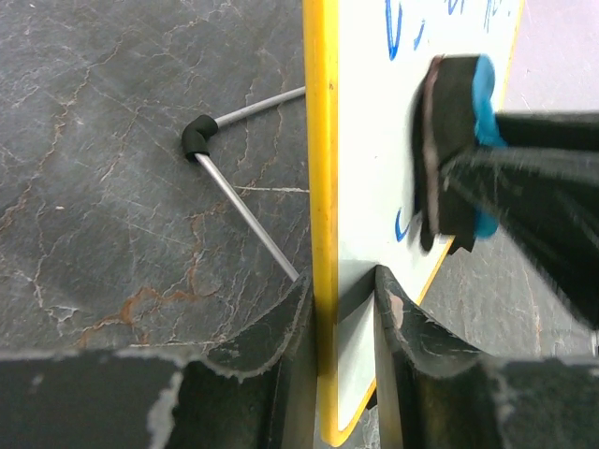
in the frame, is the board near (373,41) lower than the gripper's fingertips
no

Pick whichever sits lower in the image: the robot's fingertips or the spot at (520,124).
the robot's fingertips

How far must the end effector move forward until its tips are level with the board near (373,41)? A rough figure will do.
2 cm

